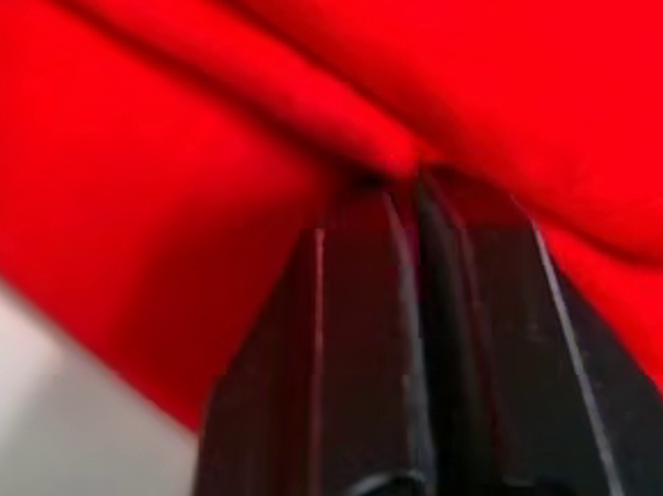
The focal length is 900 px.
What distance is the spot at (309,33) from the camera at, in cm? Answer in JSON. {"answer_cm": 8.5}
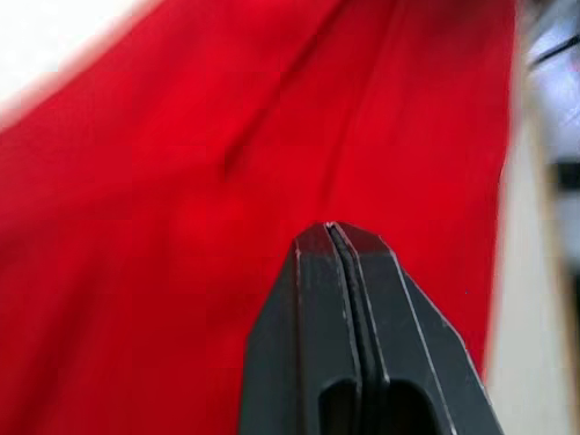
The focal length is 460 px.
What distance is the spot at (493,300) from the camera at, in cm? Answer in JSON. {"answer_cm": 15.3}
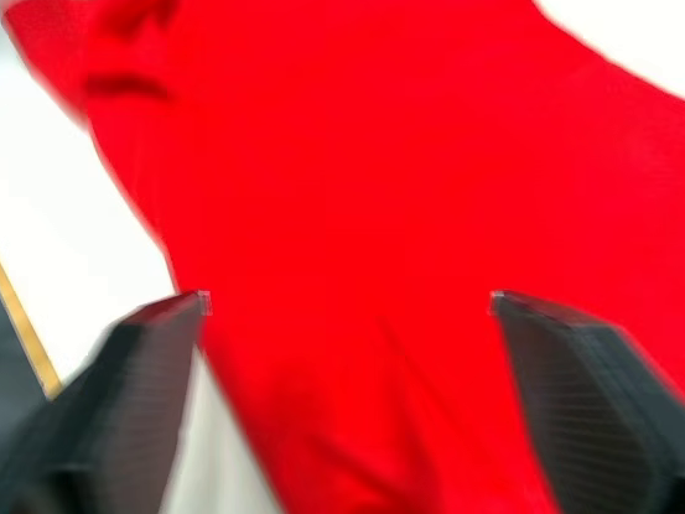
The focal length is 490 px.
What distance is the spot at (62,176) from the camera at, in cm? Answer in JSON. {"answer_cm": 21.6}
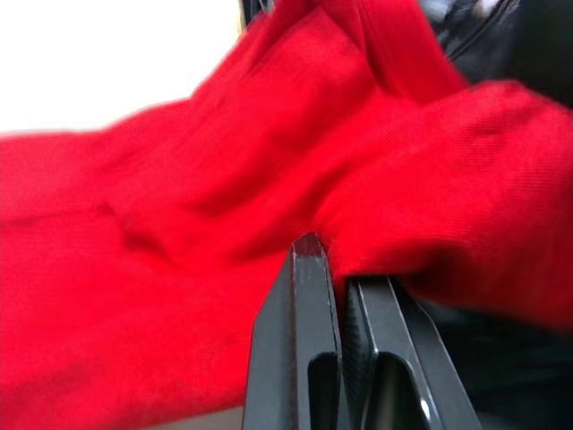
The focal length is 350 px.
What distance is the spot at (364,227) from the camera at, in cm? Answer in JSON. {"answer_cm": 7.1}
